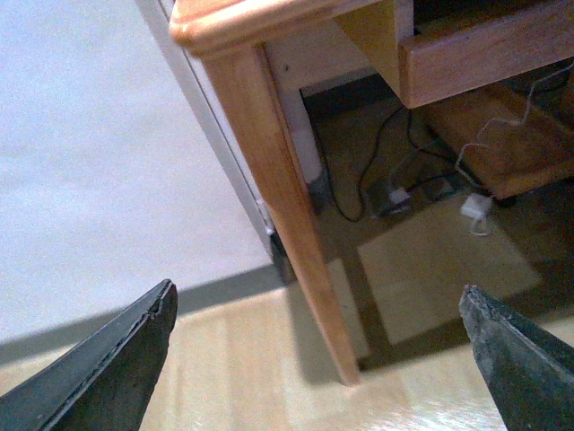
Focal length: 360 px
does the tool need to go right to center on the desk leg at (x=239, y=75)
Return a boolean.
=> False
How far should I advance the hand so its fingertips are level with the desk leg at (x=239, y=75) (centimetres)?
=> Along where the gripper points, the separation between its tips and the desk leg at (x=239, y=75) is 18.4cm.
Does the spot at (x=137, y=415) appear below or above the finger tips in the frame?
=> The spot at (x=137, y=415) appears below the finger tips in the frame.
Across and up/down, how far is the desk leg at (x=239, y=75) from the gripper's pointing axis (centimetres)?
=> The sideways and vertical offset from the gripper's axis to the desk leg at (x=239, y=75) is 4.1cm to the left and 3.3cm up.
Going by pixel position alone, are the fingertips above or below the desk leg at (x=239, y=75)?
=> The fingertips appear below the desk leg at (x=239, y=75) in the picture.
